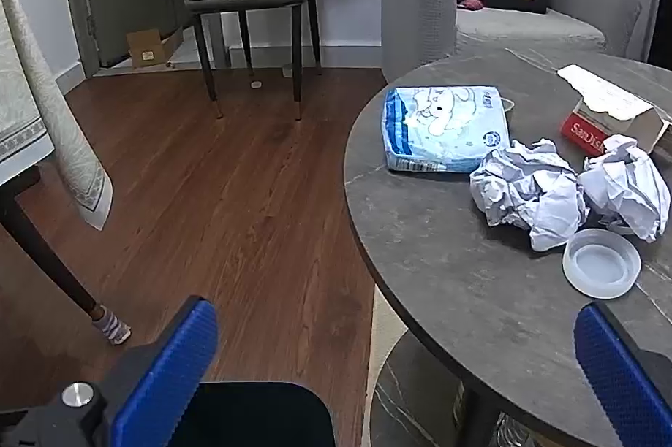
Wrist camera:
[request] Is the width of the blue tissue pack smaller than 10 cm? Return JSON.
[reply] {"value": true}
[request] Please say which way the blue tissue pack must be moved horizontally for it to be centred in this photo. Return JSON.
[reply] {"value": "left"}
